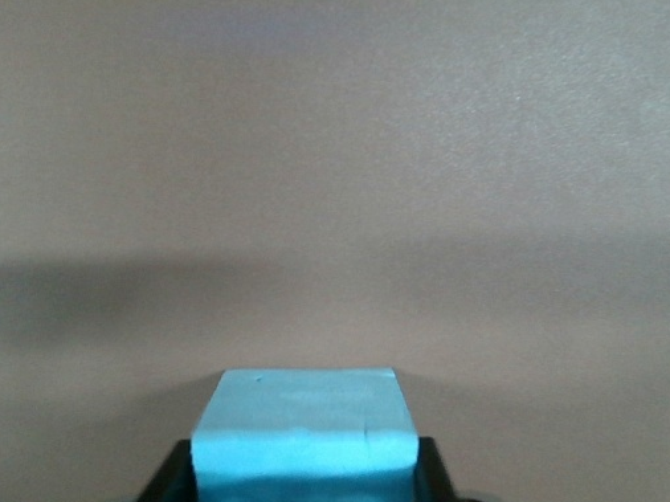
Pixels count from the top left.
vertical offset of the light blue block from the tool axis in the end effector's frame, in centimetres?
1.5 centimetres up

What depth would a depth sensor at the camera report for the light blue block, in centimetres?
about 13.4 centimetres

